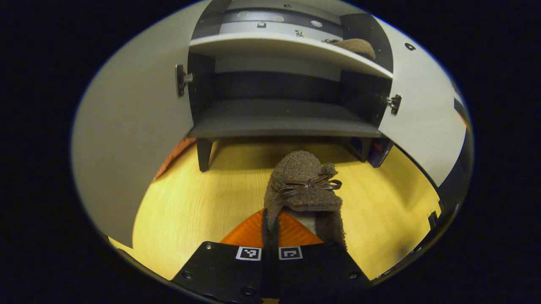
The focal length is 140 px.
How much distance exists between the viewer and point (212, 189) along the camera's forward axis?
0.255 metres

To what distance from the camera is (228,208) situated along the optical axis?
223mm

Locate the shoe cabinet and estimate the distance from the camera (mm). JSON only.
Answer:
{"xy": [279, 122], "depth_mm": 251}

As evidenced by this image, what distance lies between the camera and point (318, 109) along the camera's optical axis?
337 mm

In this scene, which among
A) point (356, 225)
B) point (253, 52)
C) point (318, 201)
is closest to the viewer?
point (318, 201)

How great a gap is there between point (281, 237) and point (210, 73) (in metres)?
0.408

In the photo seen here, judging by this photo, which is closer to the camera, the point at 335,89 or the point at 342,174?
the point at 342,174

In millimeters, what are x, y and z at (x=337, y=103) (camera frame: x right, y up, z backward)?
(256, 220, -439)

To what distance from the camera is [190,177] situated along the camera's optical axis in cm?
27.3

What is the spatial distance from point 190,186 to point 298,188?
24.1 centimetres

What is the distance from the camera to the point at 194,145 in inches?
14.77

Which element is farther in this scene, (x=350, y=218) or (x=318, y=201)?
(x=350, y=218)

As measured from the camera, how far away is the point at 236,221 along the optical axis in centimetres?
20.3

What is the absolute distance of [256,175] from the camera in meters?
0.298

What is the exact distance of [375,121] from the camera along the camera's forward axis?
0.273 meters

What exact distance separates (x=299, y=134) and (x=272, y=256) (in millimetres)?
218

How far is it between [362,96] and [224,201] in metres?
0.485

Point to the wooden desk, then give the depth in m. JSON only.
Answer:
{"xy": [198, 202], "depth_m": 0.224}

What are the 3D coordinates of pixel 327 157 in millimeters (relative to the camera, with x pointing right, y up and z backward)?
(164, -11, -360)
